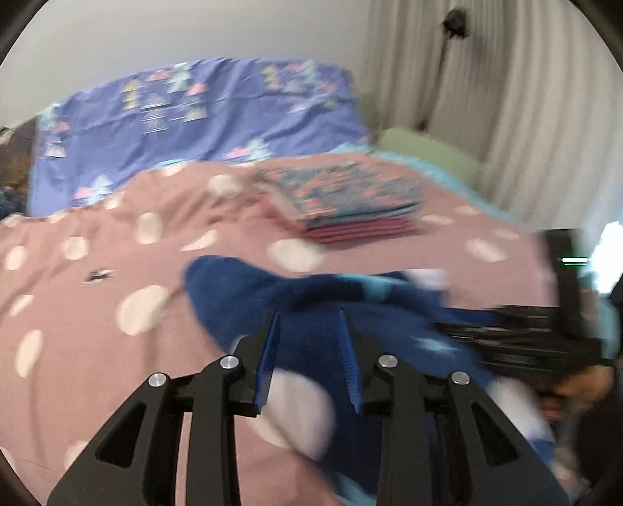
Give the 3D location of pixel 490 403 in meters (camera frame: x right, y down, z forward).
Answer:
(0.056, 0.047, 0.049)

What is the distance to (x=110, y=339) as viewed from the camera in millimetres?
177

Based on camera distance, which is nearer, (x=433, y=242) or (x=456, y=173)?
(x=433, y=242)

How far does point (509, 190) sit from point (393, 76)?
92.6cm

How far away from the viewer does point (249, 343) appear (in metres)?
0.090

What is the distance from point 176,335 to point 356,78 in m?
1.653

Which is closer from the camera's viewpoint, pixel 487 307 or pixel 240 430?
pixel 240 430

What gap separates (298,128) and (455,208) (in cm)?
69.1

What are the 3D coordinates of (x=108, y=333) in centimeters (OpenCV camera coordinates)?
(-21.7, 8.6, 18.2)

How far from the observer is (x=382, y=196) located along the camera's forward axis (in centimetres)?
37.9

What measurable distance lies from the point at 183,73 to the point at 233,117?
0.305 meters

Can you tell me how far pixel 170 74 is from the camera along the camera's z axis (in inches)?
24.81

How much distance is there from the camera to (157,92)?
2.056 feet

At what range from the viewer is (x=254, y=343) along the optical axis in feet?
0.297

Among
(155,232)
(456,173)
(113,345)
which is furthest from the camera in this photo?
(456,173)

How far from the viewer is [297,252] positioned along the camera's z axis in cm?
32.0

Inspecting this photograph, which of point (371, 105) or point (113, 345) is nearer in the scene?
point (113, 345)

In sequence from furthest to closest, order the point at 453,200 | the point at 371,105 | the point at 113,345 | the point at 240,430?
the point at 371,105
the point at 453,200
the point at 113,345
the point at 240,430

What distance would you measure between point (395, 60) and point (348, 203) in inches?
53.35

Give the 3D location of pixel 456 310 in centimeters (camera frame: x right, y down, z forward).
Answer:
(15.5, 6.1, 22.1)

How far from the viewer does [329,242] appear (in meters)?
0.339

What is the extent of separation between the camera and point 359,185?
0.400 m

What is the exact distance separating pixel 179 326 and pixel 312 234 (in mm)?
204
